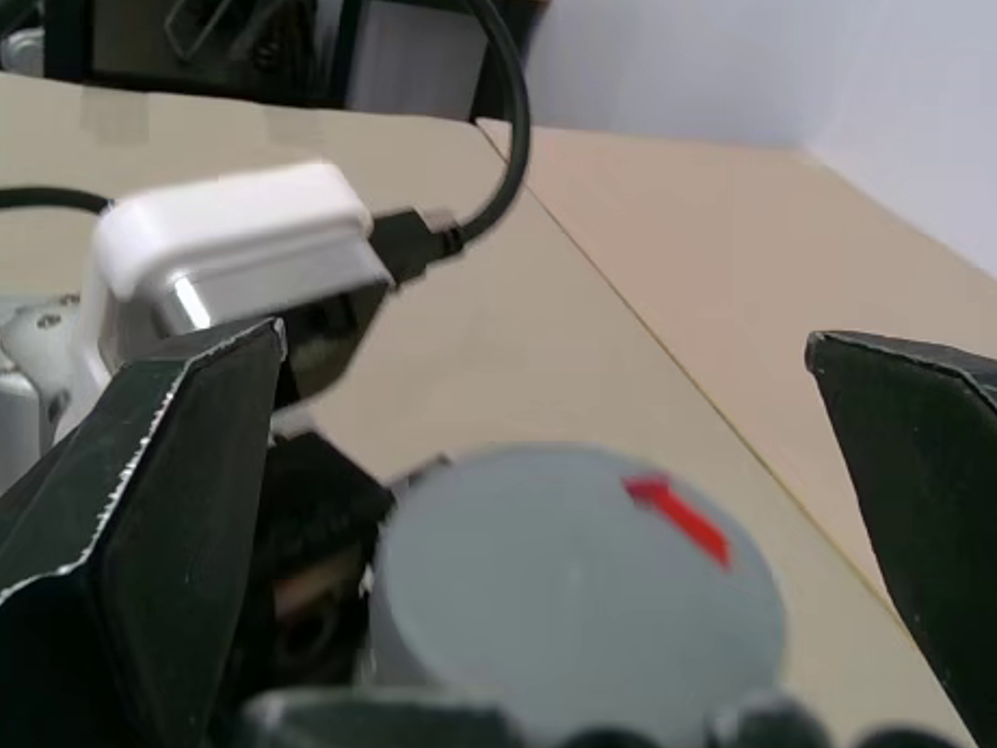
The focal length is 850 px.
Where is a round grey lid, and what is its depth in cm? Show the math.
Location: (561, 582)
Endpoints: (374, 580), (782, 626)
Apparent size = sqrt((782 - 374)**2 + (626 - 580)**2) = 411 px
True size ~ 4.7 cm
Distance = focal length * true size / apparent size = 850 * 4.7 / 411 = 9.7 cm
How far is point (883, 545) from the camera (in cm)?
8.8
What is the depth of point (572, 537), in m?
0.105
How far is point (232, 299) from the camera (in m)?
0.128
